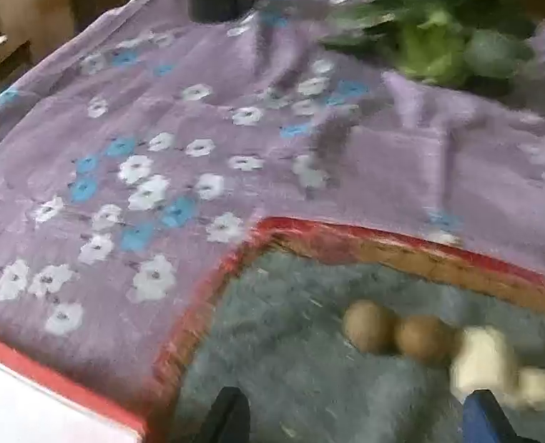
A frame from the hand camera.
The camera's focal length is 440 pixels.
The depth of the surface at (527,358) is 175 mm.
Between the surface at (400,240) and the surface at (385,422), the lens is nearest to the surface at (385,422).
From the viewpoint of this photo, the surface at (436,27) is 301 mm away.
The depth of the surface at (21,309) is 211 mm.
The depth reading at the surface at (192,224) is 243 mm.
